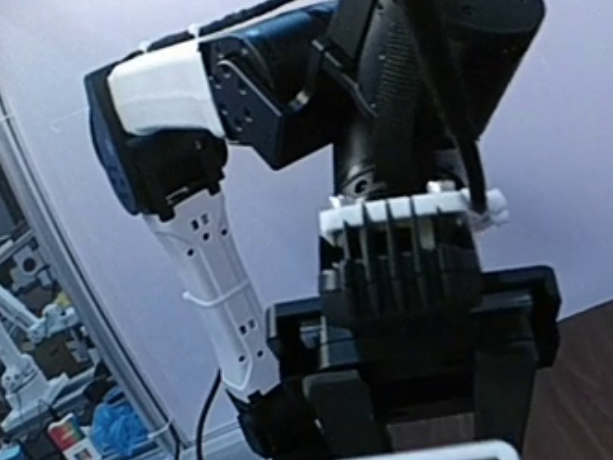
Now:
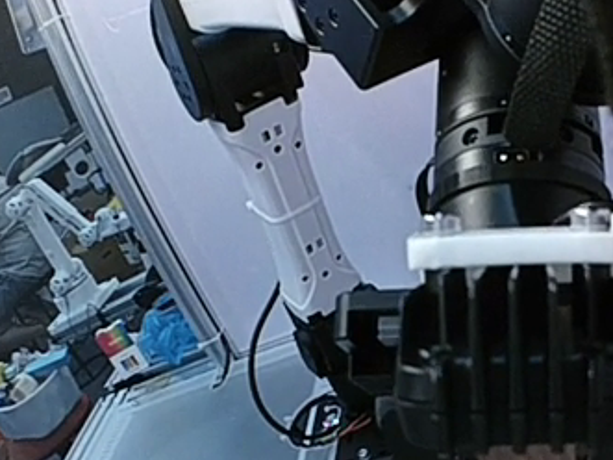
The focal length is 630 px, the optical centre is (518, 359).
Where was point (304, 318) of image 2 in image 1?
[245, 398]
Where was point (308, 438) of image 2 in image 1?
out of view
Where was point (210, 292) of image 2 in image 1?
[157, 383]
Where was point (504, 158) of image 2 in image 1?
moved
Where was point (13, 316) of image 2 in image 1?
out of view
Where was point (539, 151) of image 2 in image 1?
moved
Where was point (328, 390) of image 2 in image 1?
out of view
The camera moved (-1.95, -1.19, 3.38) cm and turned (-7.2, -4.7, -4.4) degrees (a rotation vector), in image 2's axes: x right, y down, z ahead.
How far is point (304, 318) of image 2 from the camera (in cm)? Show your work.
Match in image 1: (245, 398)
Lens distortion: too large to triangulate
Estimated depth ≈ 52.9 cm
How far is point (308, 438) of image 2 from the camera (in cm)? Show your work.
Match in image 1: out of view, so can't triangulate
Estimated depth ≈ 62.9 cm
